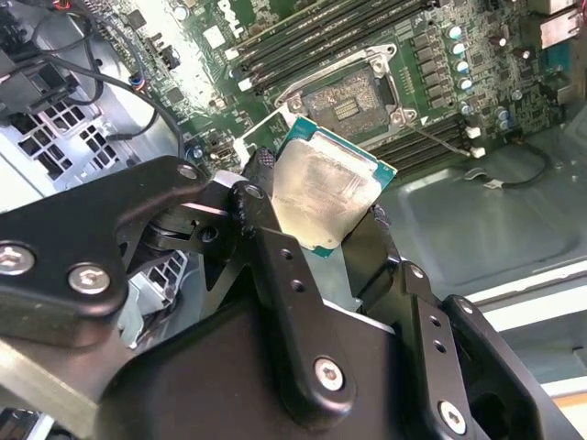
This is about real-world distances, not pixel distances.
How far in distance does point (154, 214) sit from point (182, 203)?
11 millimetres

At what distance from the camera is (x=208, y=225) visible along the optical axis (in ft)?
0.346

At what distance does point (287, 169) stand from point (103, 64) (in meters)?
0.246

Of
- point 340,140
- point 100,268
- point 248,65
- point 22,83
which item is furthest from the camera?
point 248,65

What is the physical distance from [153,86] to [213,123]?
5.5 centimetres

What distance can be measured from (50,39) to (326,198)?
10.66 inches

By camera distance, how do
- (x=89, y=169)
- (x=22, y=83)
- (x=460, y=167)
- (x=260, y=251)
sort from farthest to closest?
(x=460, y=167), (x=89, y=169), (x=22, y=83), (x=260, y=251)

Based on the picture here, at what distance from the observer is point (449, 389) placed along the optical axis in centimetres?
7.3

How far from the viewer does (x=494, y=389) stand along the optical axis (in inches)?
3.55

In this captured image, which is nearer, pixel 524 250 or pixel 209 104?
pixel 524 250

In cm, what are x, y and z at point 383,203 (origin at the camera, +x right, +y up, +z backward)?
(8.5, 1.4, -33.8)

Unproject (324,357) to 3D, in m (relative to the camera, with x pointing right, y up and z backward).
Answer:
(0.006, -0.025, -0.064)

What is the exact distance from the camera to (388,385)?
0.075 meters

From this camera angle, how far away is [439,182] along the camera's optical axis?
0.329 metres

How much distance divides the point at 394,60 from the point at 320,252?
19.2 cm

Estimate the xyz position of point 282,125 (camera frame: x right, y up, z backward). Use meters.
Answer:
(-0.007, 0.079, -0.310)

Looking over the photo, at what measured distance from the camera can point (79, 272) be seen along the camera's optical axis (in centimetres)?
6.0

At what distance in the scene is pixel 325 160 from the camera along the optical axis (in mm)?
136

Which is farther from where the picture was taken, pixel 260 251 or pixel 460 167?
pixel 460 167

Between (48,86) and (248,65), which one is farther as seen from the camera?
(248,65)

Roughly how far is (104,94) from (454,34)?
0.936ft

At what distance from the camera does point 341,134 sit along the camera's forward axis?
1.019 feet

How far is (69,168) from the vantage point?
0.278 metres
